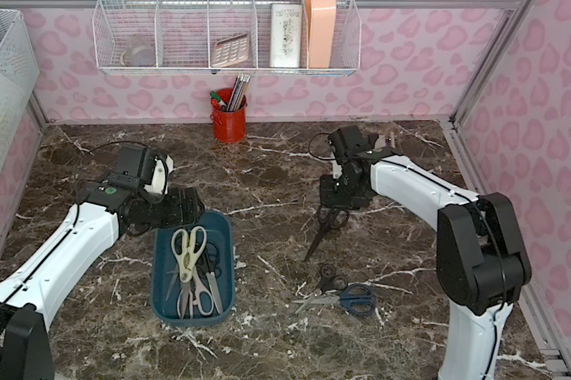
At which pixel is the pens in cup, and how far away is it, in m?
(240, 90), 1.139 m
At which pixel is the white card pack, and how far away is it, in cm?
(286, 20), 93.4 cm
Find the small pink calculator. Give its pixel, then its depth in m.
(230, 51), 0.961 m
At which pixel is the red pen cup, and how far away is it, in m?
(227, 127), 1.174 m
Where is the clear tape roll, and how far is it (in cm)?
(136, 56), 94.5 cm
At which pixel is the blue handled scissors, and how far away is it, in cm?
(333, 290), 91.6 cm
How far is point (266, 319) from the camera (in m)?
0.881
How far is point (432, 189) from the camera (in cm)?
61.0
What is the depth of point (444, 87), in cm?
119.3
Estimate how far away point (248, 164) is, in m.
1.142
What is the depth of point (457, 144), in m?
1.206
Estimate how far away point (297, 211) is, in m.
1.044
